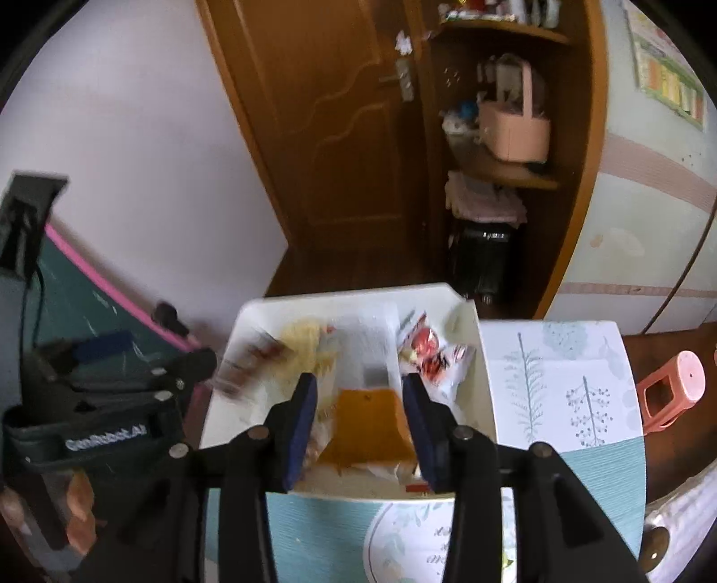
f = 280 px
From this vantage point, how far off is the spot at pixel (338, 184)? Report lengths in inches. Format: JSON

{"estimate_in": 50.1}

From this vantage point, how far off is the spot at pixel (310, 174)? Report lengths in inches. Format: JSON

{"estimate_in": 49.1}

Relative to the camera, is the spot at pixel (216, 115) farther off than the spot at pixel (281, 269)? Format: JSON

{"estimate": false}

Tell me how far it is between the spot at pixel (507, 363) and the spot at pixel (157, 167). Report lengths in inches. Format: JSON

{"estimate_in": 43.0}

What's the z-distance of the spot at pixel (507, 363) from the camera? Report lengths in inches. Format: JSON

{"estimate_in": 13.1}

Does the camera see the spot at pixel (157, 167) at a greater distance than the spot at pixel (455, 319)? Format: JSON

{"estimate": true}

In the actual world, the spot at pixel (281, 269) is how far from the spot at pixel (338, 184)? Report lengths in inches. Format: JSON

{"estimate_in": 22.6}

